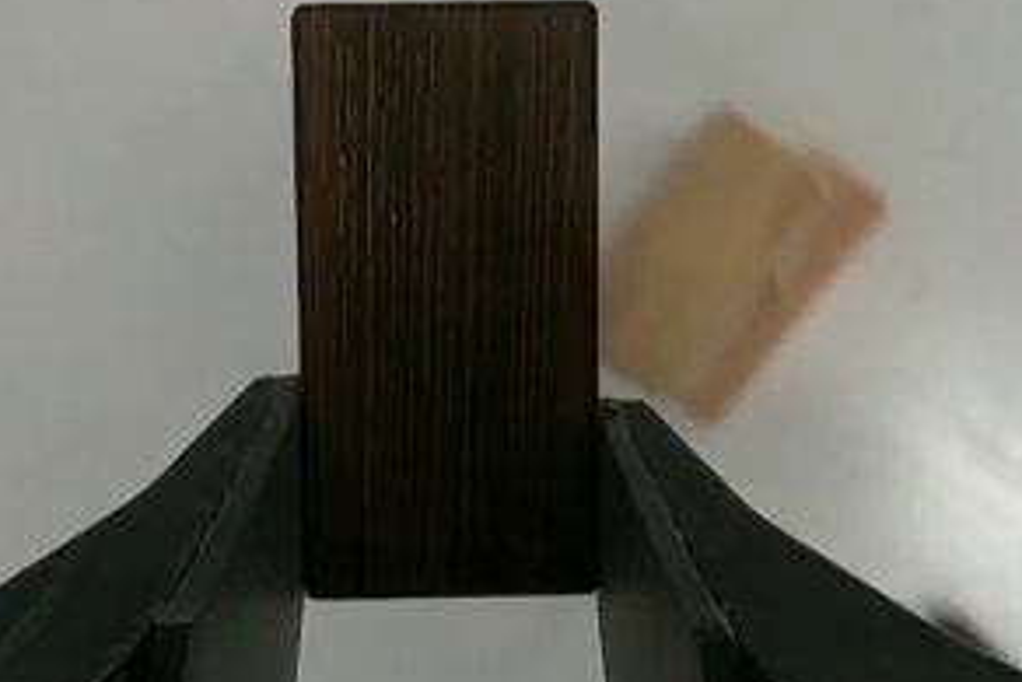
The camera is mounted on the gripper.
[INFO] the light tan cube vs the dark brown block nearer: dark brown block
[INFO] the dark brown block width across (centimeters): 2.9
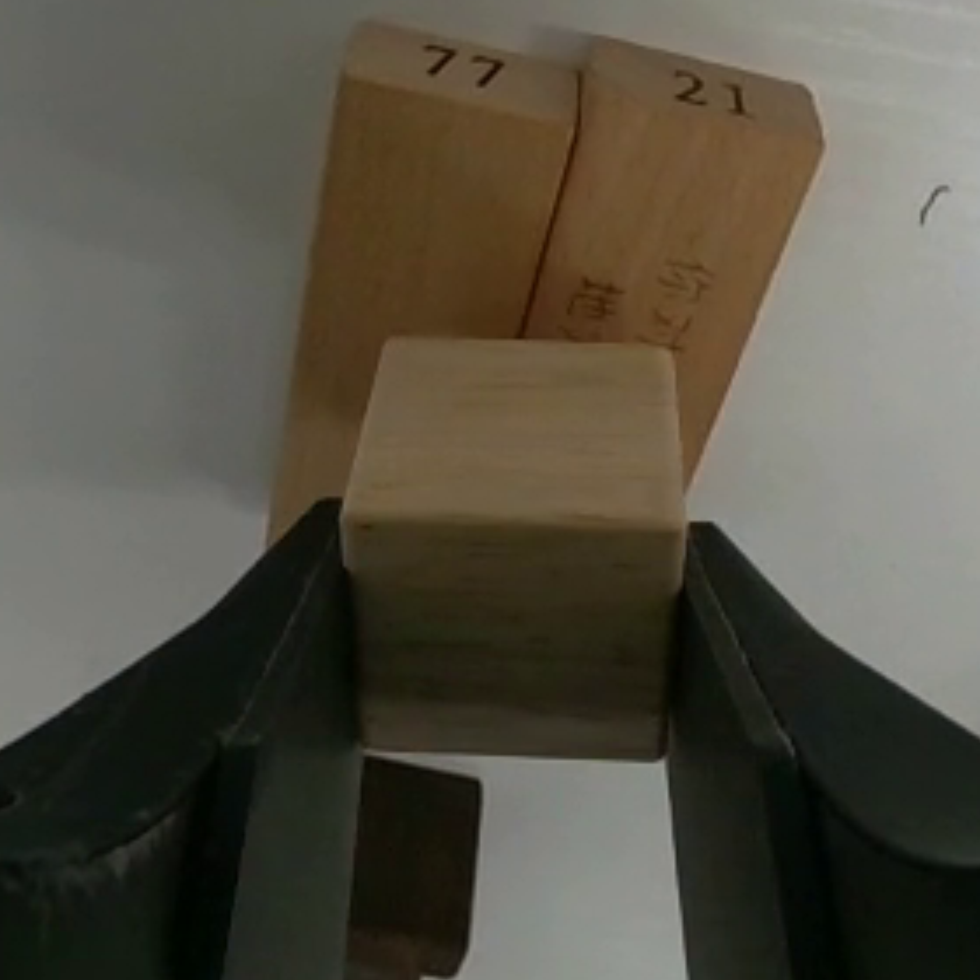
[INFO] the light tan wood cube at x=519, y=498 width across (centimeters): 3.0
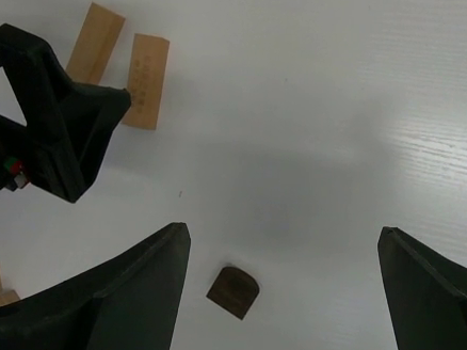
[INFO] the small dark block width across (centimeters): 3.4
